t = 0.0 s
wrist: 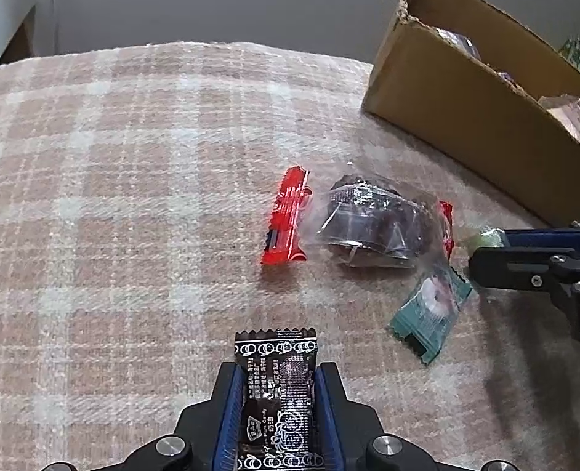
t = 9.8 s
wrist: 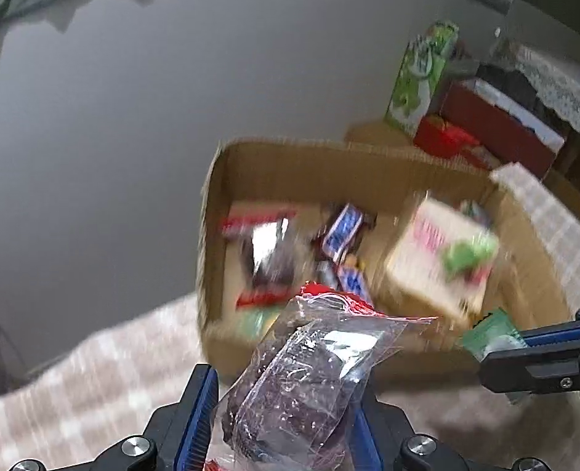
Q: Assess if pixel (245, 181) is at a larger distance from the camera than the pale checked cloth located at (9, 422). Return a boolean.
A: True
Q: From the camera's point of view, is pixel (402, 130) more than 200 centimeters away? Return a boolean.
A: False
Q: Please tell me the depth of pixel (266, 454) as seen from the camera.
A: 9.8 centimeters
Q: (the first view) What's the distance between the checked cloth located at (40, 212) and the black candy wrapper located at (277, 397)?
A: 11.5 centimeters
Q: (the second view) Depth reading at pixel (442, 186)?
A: 32.5 centimeters
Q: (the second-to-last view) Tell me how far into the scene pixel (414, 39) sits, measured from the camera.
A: 15.8 centimeters
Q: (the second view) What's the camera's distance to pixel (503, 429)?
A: 21.7 centimeters
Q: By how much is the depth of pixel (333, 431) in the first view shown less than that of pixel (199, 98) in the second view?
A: 52.9 centimeters
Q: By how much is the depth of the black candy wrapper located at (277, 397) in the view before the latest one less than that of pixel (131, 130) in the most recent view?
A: 45.7 centimeters
